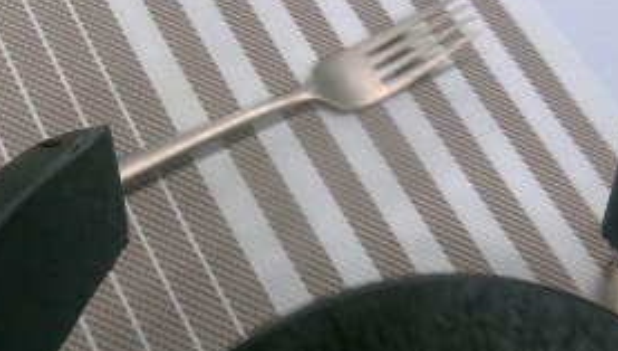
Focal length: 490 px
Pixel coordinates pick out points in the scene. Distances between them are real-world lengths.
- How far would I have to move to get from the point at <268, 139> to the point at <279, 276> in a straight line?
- Approximately 1.8 inches
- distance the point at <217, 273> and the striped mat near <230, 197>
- Approximately 1.0 inches
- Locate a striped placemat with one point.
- <5, 63>
